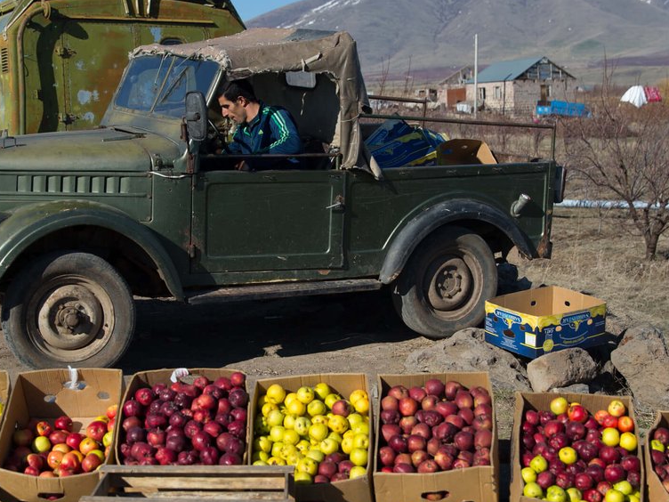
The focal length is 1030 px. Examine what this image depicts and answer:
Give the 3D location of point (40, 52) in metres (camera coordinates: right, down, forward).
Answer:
(-2.79, -1.89, 9.68)

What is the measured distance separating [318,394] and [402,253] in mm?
2589

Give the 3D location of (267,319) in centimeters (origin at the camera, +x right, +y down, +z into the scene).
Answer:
(-61, 62, 931)

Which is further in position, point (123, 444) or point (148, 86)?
point (148, 86)

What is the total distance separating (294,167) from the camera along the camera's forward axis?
7.53 meters

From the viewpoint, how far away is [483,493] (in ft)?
15.9

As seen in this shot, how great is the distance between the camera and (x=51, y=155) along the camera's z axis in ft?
22.6

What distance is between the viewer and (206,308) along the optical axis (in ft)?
32.0

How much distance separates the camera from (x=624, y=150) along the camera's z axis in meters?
13.5

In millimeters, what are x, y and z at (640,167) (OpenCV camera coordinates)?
(3828, -1044, 12948)

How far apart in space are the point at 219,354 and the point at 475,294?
213cm

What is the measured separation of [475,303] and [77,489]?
4.35 metres

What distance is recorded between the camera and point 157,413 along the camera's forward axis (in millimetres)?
5024

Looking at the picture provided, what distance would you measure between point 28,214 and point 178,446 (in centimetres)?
246

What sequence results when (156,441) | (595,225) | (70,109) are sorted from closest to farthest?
1. (156,441)
2. (70,109)
3. (595,225)

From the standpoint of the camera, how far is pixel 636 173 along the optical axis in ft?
42.7

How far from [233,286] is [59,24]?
3895 mm

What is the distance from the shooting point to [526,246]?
8526 mm

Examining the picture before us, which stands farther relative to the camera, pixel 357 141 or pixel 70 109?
pixel 70 109

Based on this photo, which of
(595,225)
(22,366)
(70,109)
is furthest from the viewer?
(595,225)

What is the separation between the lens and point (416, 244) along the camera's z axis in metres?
7.81

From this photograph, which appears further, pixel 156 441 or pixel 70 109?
pixel 70 109

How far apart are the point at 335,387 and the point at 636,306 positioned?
5.36 m
